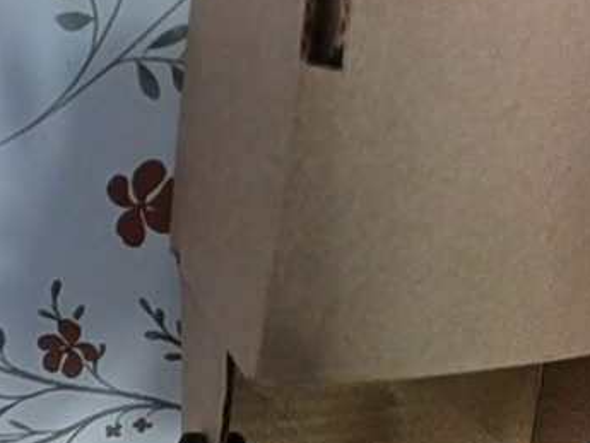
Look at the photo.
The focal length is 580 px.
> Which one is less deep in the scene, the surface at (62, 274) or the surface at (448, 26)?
The surface at (448, 26)
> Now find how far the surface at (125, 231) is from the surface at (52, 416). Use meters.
0.046 m
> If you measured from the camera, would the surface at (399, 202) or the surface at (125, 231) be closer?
The surface at (399, 202)
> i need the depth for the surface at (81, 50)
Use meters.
0.104 m
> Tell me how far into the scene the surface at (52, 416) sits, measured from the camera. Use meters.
0.116 m
